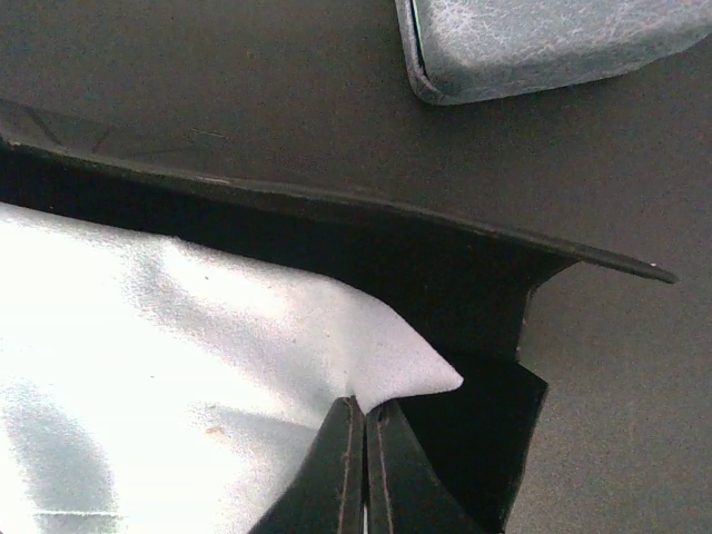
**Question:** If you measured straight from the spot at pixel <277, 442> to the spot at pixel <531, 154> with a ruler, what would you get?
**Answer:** I get 102 millimeters.

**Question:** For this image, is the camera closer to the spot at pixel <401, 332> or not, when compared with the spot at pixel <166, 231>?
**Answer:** yes

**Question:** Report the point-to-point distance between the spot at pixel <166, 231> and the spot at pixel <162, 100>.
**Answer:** They're about 41 millimeters apart.

